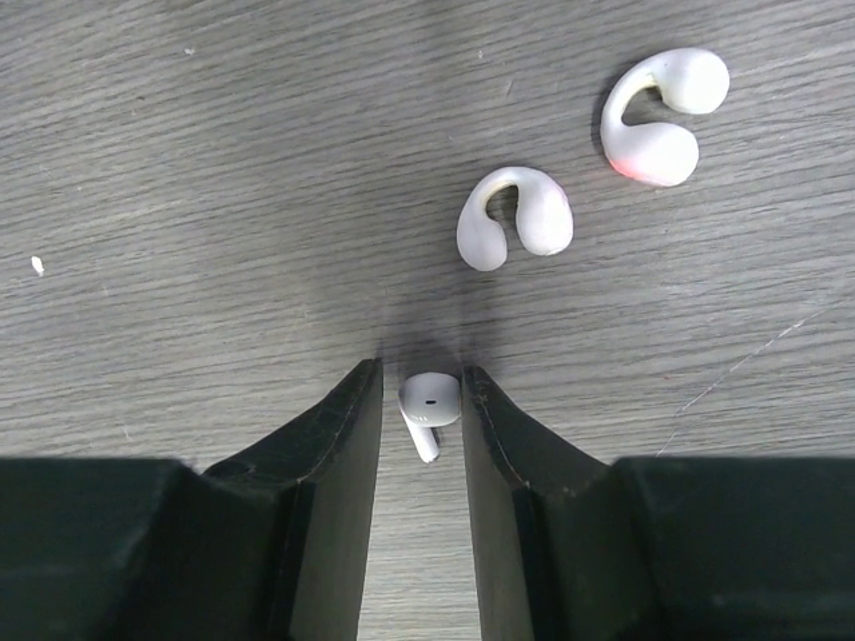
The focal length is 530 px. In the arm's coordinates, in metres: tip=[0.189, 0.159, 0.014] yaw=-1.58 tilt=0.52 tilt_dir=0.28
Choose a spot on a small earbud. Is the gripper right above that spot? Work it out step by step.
Small earbud: at (429, 397)
Going straight down, the gripper lands at: (419, 382)
Offset right in the image ≈ 0.003 m
Offset up in the image ≈ -0.003 m
Image right, in the arm's axes = (cos(yaw), sin(yaw)) = (cos(-1.58), sin(-1.58)) = (-0.009, -1.000)
Image up, in the arm's axes = (-sin(yaw), cos(yaw)) = (1.000, -0.009)
Move = offset right * image right + offset up * image up = 0.003 * (-0.009, -1.000) + (-0.003) * (1.000, -0.009) = (-0.003, -0.003) m
New position = tip + move = (0.189, 0.159) + (-0.003, -0.003) = (0.186, 0.156) m
Distance to move = sqrt((-0.003)^2 + (-0.003)^2) = 0.004 m
Lined up (within 0.02 m)? 0.004 < 0.02, so yes
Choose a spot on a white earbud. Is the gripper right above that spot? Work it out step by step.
White earbud: at (655, 152)
Going straight down, the gripper lands at: (419, 382)
Offset right in the image ≈ 0.052 m
Offset up in the image ≈ 0.064 m
Image right, in the arm's axes = (cos(yaw), sin(yaw)) = (cos(-1.58), sin(-1.58)) = (-0.009, -1.000)
Image up, in the arm's axes = (-sin(yaw), cos(yaw)) = (1.000, -0.009)
Move = offset right * image right + offset up * image up = 0.052 * (-0.009, -1.000) + 0.064 * (1.000, -0.009) = (0.064, -0.053) m
New position = tip + move = (0.189, 0.159) + (0.064, -0.053) = (0.253, 0.106) m
Distance to move = sqrt(0.064^2 + (-0.053)^2) = 0.083 m
Lined up (within 0.02 m)? 0.083 >= 0.02, so no
